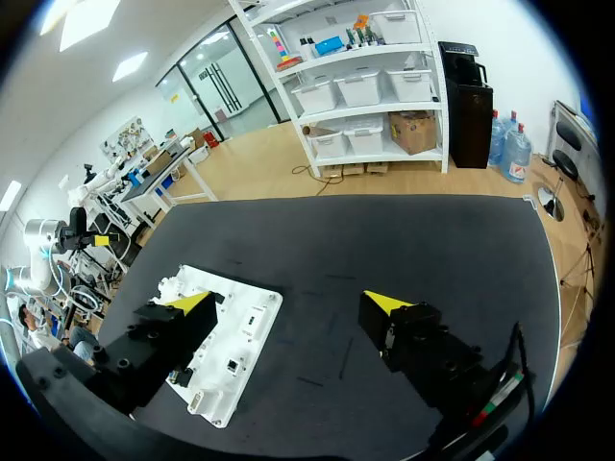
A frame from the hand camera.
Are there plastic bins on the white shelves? Yes, there are.
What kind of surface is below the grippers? It is a large table with a dark, nearly black top.
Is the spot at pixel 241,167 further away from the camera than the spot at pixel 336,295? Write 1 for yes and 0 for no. 1
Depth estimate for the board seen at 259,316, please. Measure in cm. Around 26.7 cm.
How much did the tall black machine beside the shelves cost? The photo can't tell us how much the machine cost.
